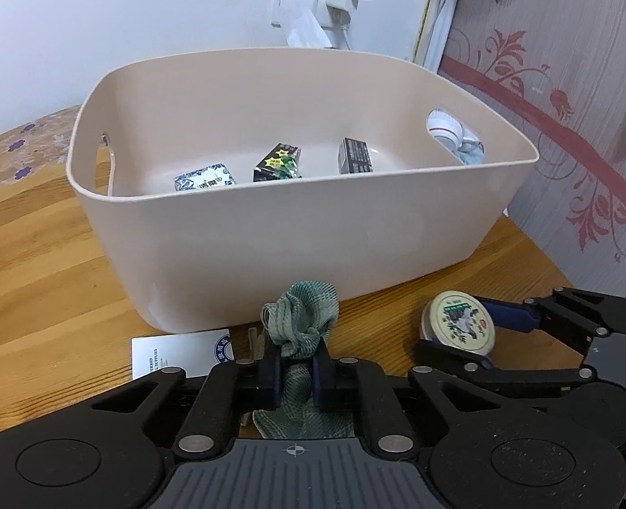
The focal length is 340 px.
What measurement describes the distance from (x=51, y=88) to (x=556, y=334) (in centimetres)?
68.4

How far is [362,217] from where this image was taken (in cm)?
15.1

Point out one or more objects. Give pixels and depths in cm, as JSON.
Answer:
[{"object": "white card", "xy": [179, 353], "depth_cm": 17.5}, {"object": "beige tub", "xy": [297, 235], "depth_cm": 14.5}, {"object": "wall panel", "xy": [569, 149], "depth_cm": 50.3}, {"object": "green cloth", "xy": [304, 317], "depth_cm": 14.0}]

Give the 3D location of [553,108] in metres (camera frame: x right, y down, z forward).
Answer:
(0.485, -0.293, 0.504)

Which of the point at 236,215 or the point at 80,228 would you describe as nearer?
the point at 236,215

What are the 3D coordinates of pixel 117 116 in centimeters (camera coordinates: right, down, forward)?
(-15.2, -11.0, 21.9)

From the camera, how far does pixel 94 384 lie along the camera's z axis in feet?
0.532

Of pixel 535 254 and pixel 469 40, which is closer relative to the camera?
pixel 535 254

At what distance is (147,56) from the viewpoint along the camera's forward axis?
43.9 centimetres

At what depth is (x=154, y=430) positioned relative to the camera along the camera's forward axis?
66 millimetres

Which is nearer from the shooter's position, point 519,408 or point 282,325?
point 519,408

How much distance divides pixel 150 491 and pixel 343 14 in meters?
0.709

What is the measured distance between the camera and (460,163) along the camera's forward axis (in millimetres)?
285

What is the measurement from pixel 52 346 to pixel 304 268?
0.178 meters

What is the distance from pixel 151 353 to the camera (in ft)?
0.561

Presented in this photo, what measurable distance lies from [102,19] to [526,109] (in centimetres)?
79.7

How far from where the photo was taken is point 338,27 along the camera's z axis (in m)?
0.569

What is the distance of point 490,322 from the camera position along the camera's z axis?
0.654 ft
